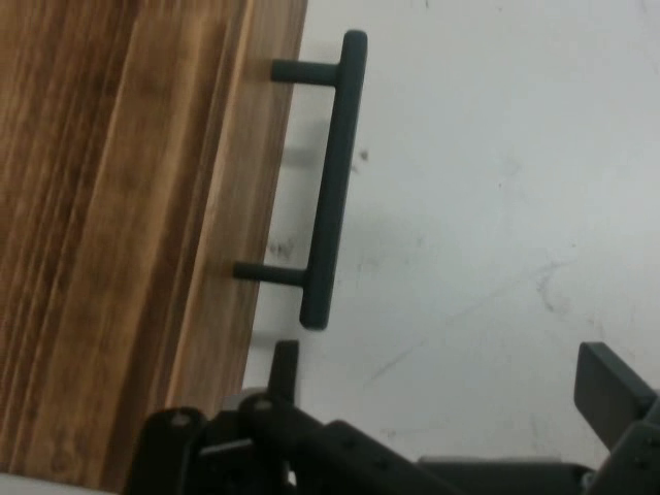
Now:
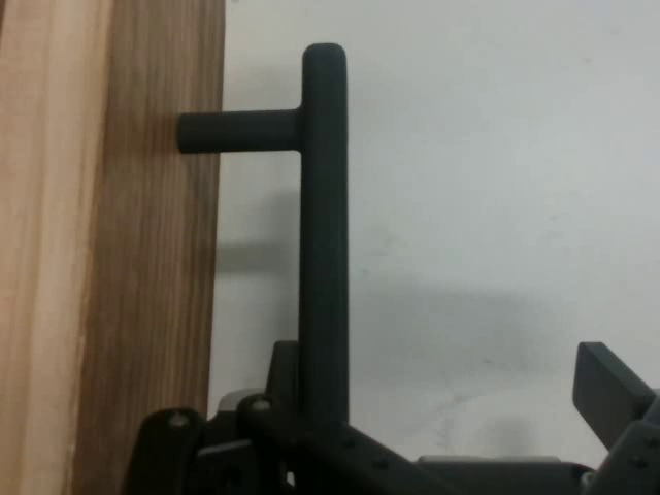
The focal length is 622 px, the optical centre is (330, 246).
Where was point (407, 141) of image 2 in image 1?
[534, 103]
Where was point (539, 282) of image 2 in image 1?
[611, 198]
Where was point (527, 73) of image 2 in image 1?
[618, 68]
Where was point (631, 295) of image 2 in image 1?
out of view
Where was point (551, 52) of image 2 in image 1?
[636, 56]
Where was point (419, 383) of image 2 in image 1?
[525, 251]
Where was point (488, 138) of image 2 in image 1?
[588, 106]
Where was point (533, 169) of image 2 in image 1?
[615, 129]
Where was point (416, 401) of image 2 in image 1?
[522, 261]
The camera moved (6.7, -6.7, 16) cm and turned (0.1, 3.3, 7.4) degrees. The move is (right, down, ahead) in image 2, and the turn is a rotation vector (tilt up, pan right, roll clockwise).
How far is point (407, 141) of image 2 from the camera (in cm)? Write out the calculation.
Same point in image 1: (534, 103)
Lens distortion: small
With the camera's turn undone = (534, 103) rotated by (-0.1, -3.3, -7.4) degrees = (475, 84)
Disparity in x = 475 - 407 = 68 px
Pixels from centre = 475 - 330 = 145 px
Depth = (focal length * move right - pixels from centre * move ahead) / disparity = (622 * 6.7 - 145 * 16) / 68 = (4167.4 - 2320) / 68 = 1847.4 / 68 = 27.2 cm
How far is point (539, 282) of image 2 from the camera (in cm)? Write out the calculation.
Same point in image 1: (611, 198)
Lens distortion: small
With the camera's turn undone = (611, 198) rotated by (-0.1, -3.3, -7.4) degrees = (561, 168)
Disparity in y = 168 - 282 = -114 px
Pixels from centre = 168 - 246 = -78 px
Depth = (focal length * move down - pixels from centre * move ahead) / disparity = (622 * (-6.7) - (-78) * 16) / (-114) = (-4167.4 - (-1248)) / (-114) = -2919.4 / (-114) = 25.6 cm
